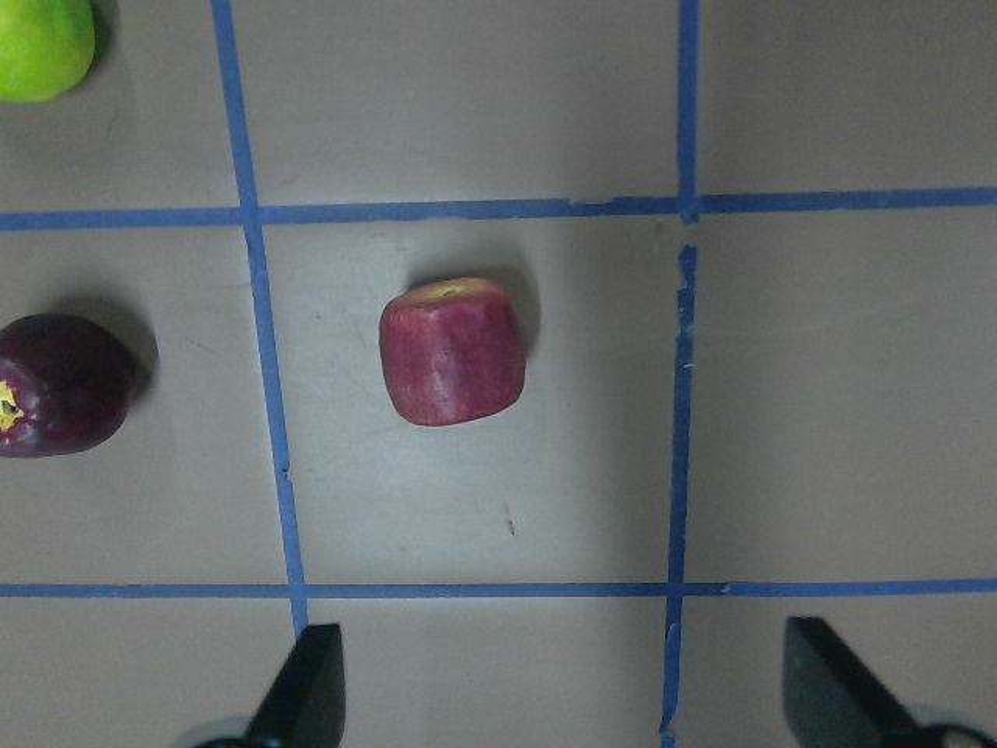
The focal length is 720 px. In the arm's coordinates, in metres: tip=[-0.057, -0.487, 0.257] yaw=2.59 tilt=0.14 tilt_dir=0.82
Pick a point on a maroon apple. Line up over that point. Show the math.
Maroon apple: pixel (55, 387)
Going straight down, the gripper lands at: (539, 365)
Offset right in the picture ≈ -0.242 m
Offset up in the picture ≈ 0.007 m, after correcting for the viewing angle (in raw pixels, the point is below the landing spot)
Picture right, in the arm's axes = (cos(yaw), sin(yaw)) = (cos(2.59), sin(2.59)) = (-0.852, 0.524)
Picture up, in the arm's axes = (-sin(yaw), cos(yaw)) = (-0.524, -0.852)
Move = offset right × picture right + offset up × picture up = -0.242 × (-0.852, 0.524) + 0.007 × (-0.524, -0.852) = (0.203, -0.133) m
Goal = tip + move = (-0.057, -0.487) + (0.203, -0.133) = (0.146, -0.620) m
Distance to move = √(0.203² + (-0.133)²) = 0.243 m
Lined up before moving (within 0.02 m)? 0.243 ≥ 0.02, so no
